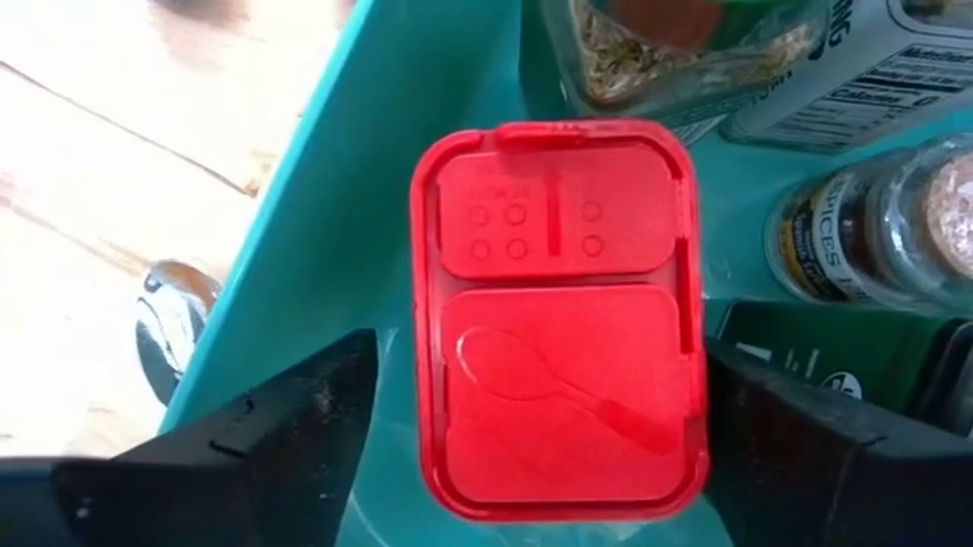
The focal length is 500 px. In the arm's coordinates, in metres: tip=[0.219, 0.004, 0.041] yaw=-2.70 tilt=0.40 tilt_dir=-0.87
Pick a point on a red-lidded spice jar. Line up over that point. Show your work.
Red-lidded spice jar: at (555, 316)
Going straight down, the gripper lands at: (532, 352)
Gap right in the image ≈ 0.004 m
Gap up in the image ≈ 0.009 m
Image right, in the arm's axes = (cos(yaw), sin(yaw)) = (cos(-2.70), sin(-2.70)) = (-0.904, -0.427)
Image up, in the arm's axes = (-sin(yaw), cos(yaw)) = (0.427, -0.904)
Move = gap right · image right + gap up · image up = 0.004 · (-0.904, -0.427) + 0.009 · (0.427, -0.904) = (0.000, -0.010) m
New position = tip + move = (0.219, 0.004) + (0.000, -0.010) = (0.219, -0.006) m
Length of the move = √(0.000² + (-0.010)²) = 0.010 m
Lined up before moving (within 0.02 m)? 0.010 < 0.02, so yes
